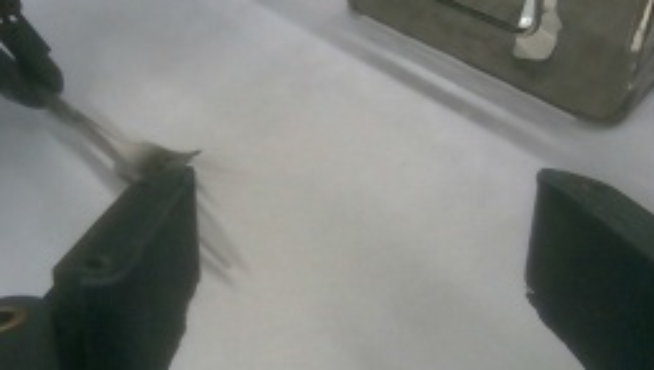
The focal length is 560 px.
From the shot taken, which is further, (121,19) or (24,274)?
(121,19)

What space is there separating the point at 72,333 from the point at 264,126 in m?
0.192

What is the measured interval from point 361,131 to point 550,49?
8.0 cm

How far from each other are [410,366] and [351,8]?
0.191 m

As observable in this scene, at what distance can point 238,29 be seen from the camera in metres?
0.304

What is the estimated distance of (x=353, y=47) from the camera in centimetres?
27.4

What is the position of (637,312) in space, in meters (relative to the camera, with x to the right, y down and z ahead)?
(0.041, 0.017, 0.075)

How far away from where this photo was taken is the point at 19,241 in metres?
0.242

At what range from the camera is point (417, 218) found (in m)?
0.207

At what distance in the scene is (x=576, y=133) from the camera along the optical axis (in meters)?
0.215

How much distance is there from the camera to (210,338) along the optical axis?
0.639 ft

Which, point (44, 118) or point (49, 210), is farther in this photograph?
point (44, 118)

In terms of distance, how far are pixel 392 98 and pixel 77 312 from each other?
198 millimetres

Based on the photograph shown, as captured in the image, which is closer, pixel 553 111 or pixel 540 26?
pixel 540 26

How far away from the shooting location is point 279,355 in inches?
7.33

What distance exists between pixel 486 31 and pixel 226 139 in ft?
0.397

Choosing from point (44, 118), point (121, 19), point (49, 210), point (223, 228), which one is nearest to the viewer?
point (223, 228)

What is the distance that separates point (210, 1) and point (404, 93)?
5.81 inches

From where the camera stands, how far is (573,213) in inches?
3.42

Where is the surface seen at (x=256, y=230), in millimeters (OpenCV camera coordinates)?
(-28, 18, 218)

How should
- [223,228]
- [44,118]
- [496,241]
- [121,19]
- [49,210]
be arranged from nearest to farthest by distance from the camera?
1. [496,241]
2. [223,228]
3. [49,210]
4. [44,118]
5. [121,19]

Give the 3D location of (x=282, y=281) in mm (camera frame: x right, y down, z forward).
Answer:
(-16, 35, 202)

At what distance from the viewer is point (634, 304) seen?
0.075 meters
